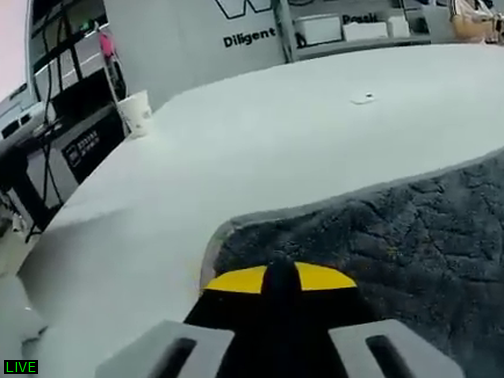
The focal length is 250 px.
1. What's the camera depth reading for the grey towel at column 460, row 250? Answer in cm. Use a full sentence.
In this image, the depth of the grey towel at column 460, row 250 is roughly 9.3 cm.
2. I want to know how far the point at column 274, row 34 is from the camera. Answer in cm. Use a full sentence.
The camera is separated from the point at column 274, row 34 by 214.4 cm.
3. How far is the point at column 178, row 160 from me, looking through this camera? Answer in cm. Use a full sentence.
From the viewpoint of this photo, the point at column 178, row 160 is 29.7 cm away.
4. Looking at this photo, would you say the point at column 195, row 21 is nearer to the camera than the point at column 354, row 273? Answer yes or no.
No
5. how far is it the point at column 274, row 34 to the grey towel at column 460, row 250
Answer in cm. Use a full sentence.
Between the point at column 274, row 34 and the grey towel at column 460, row 250, the distance is 261.2 cm.
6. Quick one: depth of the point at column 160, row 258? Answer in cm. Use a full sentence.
From the viewpoint of this photo, the point at column 160, row 258 is 16.0 cm away.
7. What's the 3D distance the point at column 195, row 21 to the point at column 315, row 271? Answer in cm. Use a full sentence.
The point at column 195, row 21 and the point at column 315, row 271 sit about 264.7 cm from each other.
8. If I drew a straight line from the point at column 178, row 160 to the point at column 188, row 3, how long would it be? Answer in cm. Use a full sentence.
The point at column 188, row 3 lies at a distance from the point at column 178, row 160 of about 249.1 cm.
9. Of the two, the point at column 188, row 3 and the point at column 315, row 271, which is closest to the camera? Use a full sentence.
In this photo, of the point at column 188, row 3 and the point at column 315, row 271, the one closer to the camera is the point at column 315, row 271.
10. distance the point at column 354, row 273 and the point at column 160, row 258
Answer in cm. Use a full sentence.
The point at column 160, row 258 lies at a distance from the point at column 354, row 273 of about 12.5 cm.
